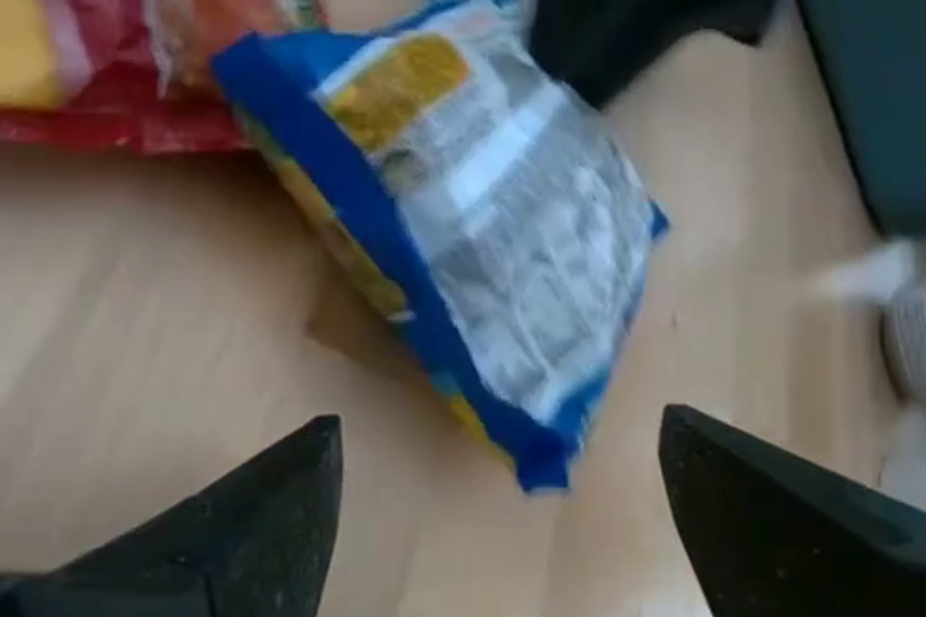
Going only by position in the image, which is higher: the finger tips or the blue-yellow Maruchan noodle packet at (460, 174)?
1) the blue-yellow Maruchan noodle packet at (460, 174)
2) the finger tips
1
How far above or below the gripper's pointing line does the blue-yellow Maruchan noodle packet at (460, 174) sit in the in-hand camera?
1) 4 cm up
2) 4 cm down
1
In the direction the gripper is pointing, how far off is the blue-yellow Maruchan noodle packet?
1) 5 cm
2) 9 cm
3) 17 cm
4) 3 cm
1
